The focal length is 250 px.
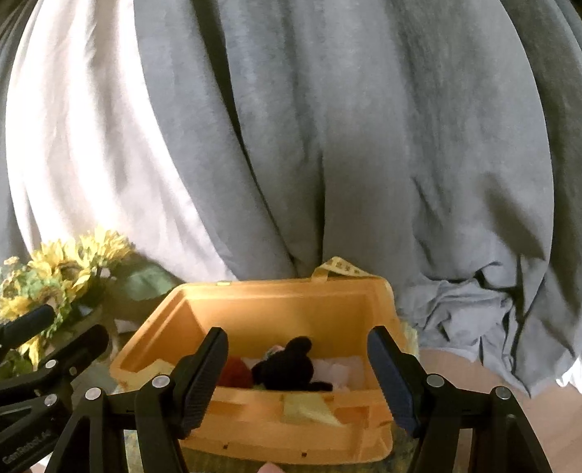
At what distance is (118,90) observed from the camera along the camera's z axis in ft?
0.998

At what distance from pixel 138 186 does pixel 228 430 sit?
370 mm

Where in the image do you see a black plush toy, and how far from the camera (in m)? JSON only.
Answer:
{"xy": [289, 366], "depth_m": 0.264}

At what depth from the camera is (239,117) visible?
27.9 centimetres

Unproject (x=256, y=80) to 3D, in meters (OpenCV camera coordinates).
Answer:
(-0.040, -0.181, 0.251)

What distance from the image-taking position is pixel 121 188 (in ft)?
1.092

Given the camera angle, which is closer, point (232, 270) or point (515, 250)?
point (515, 250)

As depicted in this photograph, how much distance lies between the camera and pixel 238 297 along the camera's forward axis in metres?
0.332

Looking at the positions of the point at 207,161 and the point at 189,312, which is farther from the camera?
the point at 189,312

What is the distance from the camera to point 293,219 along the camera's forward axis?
0.330 meters

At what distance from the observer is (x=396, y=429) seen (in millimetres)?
221

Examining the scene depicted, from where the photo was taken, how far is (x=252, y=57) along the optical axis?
239mm

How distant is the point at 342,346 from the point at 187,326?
227 mm

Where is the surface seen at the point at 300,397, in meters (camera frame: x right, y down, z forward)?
(0.006, 0.108, 0.145)

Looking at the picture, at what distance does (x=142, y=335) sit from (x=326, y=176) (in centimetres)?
28.7

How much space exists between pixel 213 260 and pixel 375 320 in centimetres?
30.2

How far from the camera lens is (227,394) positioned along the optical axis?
164 millimetres

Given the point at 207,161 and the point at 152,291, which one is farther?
the point at 152,291

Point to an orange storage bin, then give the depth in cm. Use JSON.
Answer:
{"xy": [277, 428], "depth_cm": 18.6}
